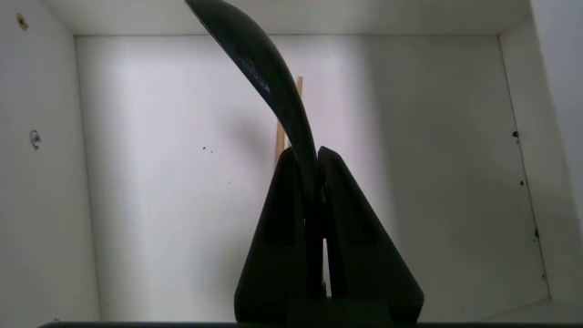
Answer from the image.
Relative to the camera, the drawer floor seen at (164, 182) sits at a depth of 23 centimetres.
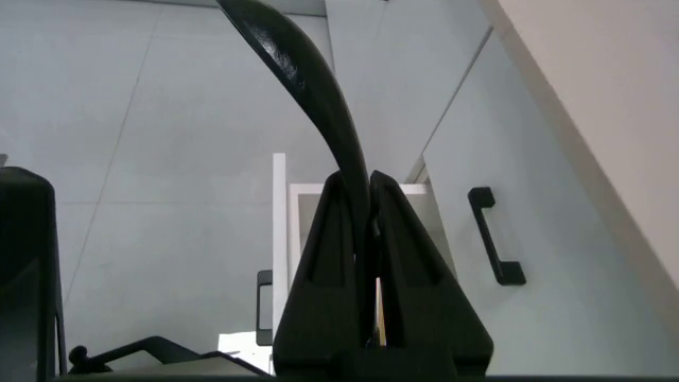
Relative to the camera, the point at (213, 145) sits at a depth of 113 centimetres.
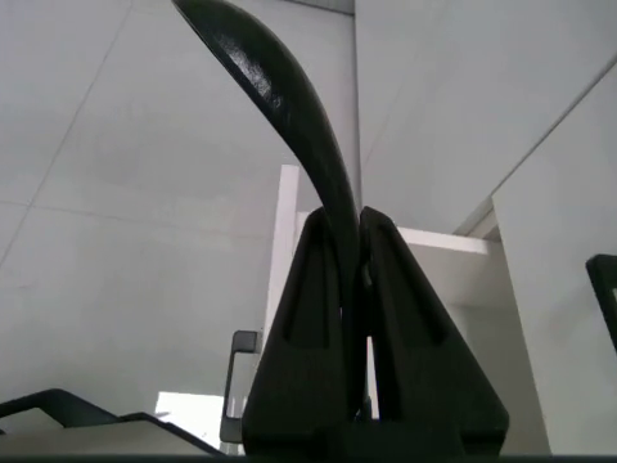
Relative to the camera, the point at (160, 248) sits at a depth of 91 centimetres.
